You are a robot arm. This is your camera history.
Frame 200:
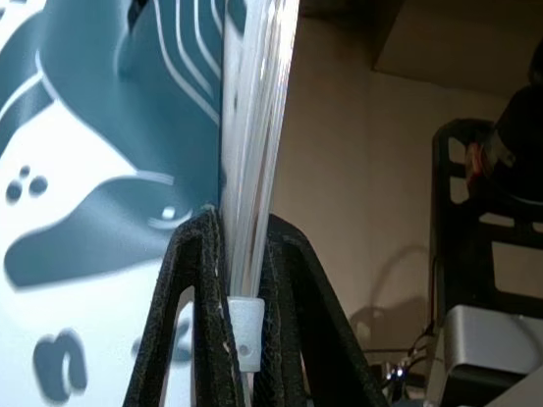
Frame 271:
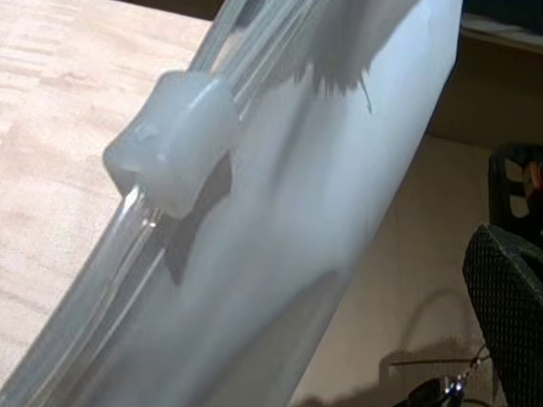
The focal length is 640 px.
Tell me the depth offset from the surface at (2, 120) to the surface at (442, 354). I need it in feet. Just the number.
2.9
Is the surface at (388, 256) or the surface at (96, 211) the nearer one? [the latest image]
surface at (96, 211)
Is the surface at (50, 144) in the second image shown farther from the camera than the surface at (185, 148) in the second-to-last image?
Yes.
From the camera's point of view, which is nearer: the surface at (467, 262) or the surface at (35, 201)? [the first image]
surface at (35, 201)
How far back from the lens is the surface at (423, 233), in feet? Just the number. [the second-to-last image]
4.3
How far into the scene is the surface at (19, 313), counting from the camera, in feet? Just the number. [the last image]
0.8
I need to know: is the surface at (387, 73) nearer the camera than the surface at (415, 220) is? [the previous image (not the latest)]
No.
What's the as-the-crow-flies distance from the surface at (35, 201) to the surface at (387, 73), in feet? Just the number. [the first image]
4.9
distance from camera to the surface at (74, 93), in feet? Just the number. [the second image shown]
1.1
